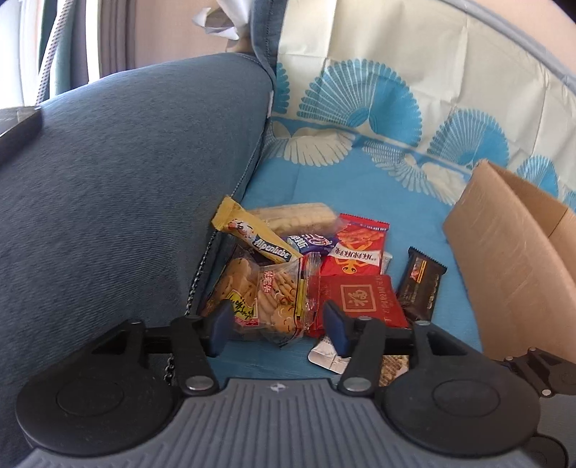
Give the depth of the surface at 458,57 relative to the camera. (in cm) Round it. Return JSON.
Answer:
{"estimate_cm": 39}
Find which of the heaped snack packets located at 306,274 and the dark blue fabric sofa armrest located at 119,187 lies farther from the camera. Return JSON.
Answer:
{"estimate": "heaped snack packets"}
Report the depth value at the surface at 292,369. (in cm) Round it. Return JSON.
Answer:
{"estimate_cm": 19}
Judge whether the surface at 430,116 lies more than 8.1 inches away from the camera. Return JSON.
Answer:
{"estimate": true}
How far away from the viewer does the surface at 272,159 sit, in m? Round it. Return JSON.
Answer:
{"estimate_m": 0.44}
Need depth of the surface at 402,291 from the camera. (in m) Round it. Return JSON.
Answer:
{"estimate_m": 0.25}
